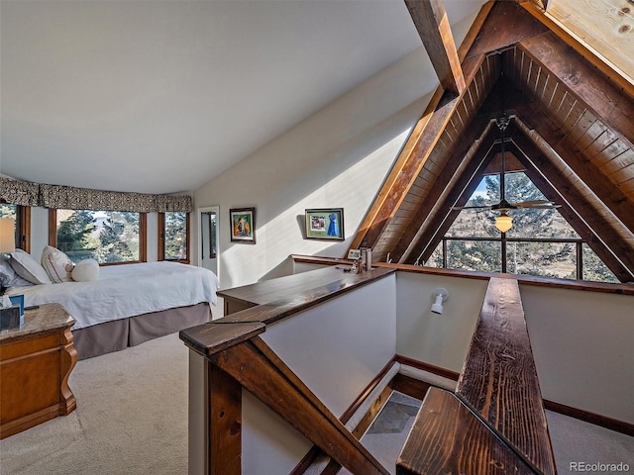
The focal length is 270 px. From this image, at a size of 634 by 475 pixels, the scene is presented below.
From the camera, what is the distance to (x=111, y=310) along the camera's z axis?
2.76 m

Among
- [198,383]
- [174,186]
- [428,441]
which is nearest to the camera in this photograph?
[428,441]

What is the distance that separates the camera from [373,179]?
292cm

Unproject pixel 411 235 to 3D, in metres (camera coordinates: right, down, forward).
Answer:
(1.39, -0.04, 3.95)

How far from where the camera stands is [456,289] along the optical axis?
239 cm

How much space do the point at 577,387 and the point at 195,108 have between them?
418 cm

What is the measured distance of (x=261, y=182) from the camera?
411 cm

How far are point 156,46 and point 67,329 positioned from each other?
7.23ft

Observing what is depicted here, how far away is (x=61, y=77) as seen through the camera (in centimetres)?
219

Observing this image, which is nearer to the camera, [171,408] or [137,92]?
[171,408]

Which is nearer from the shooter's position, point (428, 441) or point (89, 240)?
point (428, 441)

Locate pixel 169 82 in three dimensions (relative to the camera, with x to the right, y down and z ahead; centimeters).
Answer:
(-135, -143, 247)

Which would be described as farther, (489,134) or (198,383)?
(489,134)

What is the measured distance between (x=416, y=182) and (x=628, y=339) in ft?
6.91

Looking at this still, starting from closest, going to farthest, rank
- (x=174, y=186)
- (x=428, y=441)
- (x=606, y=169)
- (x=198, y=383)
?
(x=428, y=441) → (x=198, y=383) → (x=606, y=169) → (x=174, y=186)

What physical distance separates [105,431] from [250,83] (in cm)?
307

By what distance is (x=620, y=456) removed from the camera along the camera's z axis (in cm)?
166

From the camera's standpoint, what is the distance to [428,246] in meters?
5.57

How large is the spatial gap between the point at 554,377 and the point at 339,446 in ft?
5.91

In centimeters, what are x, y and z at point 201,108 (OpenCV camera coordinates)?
(-125, -141, 292)

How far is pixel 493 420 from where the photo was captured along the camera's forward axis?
1.74 ft

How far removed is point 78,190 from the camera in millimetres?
4309

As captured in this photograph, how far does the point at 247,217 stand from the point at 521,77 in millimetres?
3831
